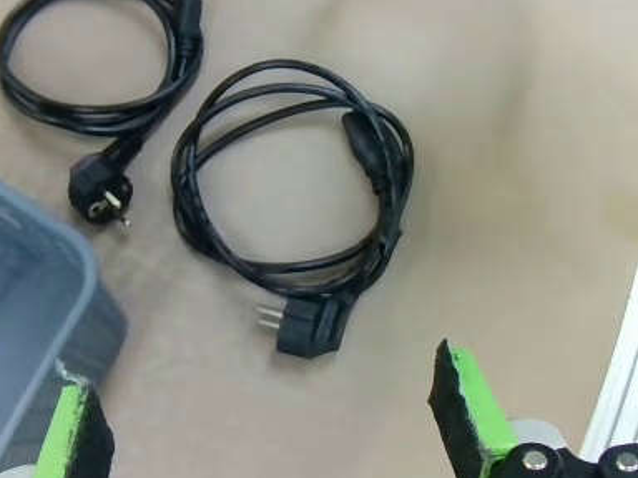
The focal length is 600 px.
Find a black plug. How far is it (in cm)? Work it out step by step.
Pixel: (309, 326)
Opposite edges: (307, 298), (311, 358)
Size in pixels = √((311 − 307)² + (358 − 298)²) = 60 px
Actual size ≈ 3.4 cm
Depth = focal length × actual size / size in pixels = 600 × 3.4 / 60 = 34.0 cm
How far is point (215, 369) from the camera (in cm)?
35.9
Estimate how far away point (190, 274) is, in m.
0.376
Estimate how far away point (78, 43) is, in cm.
42.4
